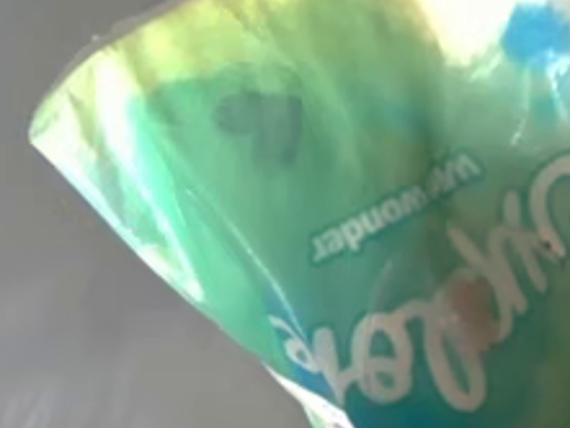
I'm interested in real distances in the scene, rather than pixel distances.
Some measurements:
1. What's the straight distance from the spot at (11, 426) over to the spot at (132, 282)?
The Euclidean distance from the spot at (11, 426) to the spot at (132, 282) measures 2.8 centimeters.
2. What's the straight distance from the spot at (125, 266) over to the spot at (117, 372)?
The Euclidean distance from the spot at (125, 266) to the spot at (117, 372) measures 1.5 centimeters.
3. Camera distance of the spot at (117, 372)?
From where the picture was taken, the spot at (117, 372) is about 12.4 centimeters away.
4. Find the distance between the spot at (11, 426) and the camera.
The range from the camera to the spot at (11, 426) is 12.9 centimeters.
